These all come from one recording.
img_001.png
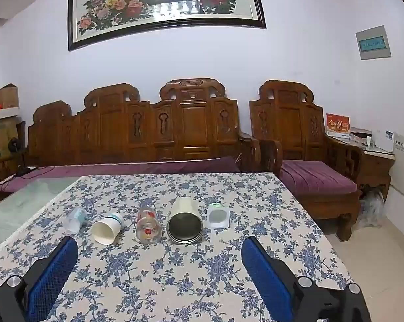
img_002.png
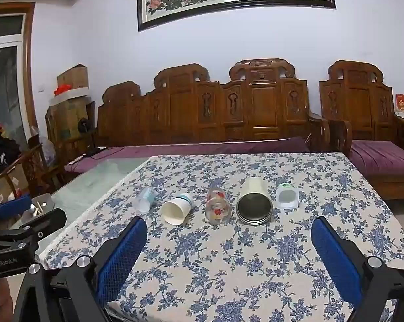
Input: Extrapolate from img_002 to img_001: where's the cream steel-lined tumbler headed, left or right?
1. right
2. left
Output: 2
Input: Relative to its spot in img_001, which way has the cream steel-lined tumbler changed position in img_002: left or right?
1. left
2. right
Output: 2
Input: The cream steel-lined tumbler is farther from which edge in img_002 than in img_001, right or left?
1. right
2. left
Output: 2
